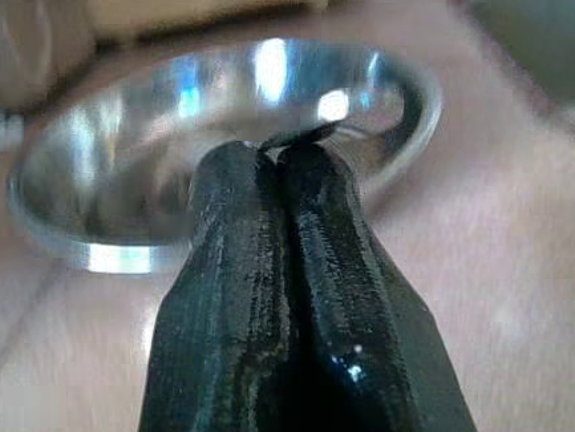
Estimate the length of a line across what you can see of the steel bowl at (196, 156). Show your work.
Actual size ~ 15.4 cm
Edges: (13, 216), (433, 79)
Size in pixels = sqrt((433 - 13)**2 + (216 - 79)**2) = 442 px
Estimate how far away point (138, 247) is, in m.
0.14
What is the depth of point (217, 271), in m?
0.06
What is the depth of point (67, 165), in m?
0.22
